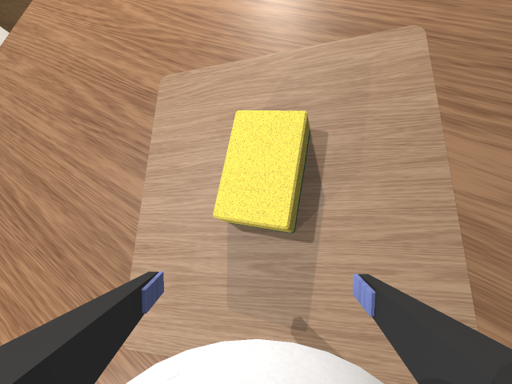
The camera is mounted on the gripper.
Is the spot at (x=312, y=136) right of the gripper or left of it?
right
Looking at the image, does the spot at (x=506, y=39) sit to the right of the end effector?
yes
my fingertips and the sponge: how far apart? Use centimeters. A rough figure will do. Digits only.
12
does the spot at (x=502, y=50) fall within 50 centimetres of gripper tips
yes
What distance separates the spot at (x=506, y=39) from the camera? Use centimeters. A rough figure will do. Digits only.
24
